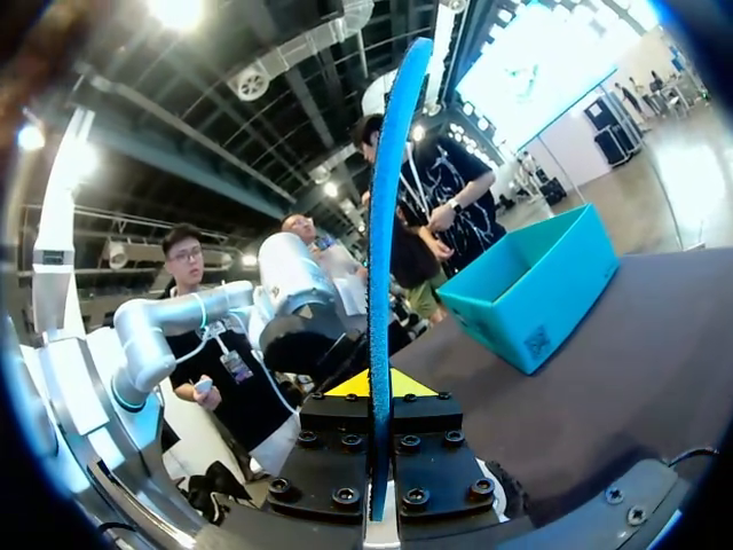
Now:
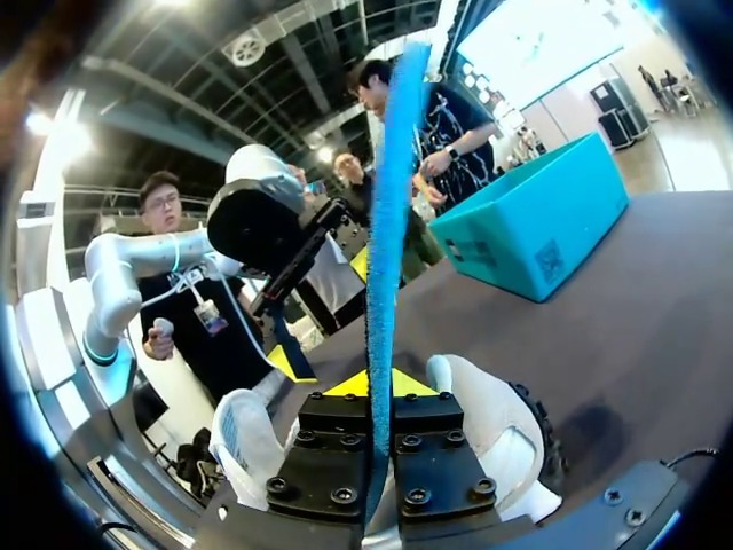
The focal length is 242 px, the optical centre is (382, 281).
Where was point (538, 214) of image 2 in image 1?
[529, 308]
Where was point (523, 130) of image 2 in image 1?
[523, 155]
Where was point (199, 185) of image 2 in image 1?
[207, 217]
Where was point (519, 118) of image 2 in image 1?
[518, 144]
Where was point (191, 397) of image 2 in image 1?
[204, 430]
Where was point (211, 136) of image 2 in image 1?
[218, 170]
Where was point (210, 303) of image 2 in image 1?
[234, 353]
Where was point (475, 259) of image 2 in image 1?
[477, 331]
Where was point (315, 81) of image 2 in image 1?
[318, 116]
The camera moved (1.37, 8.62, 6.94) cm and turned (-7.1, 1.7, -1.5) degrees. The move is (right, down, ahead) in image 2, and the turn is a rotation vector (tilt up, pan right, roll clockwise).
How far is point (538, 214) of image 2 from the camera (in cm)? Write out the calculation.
Match in image 1: (529, 308)
Lens distortion: too large to triangulate
Depth ≈ 24.0 cm
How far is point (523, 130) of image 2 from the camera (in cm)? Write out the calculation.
Match in image 1: (523, 155)
Lens distortion: too large to triangulate
Depth ≈ 450.6 cm
